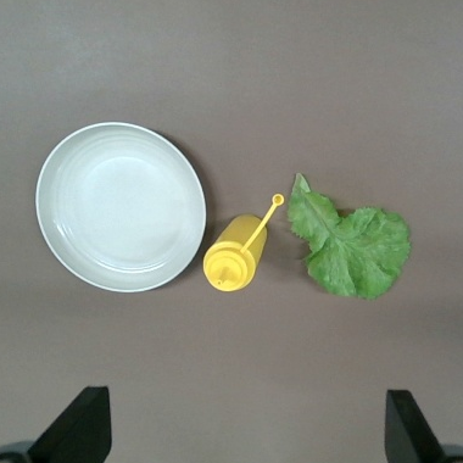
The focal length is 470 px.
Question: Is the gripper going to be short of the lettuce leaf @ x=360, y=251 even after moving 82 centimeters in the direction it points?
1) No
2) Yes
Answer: 1) No

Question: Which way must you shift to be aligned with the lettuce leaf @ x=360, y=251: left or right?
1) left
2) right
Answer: 2) right

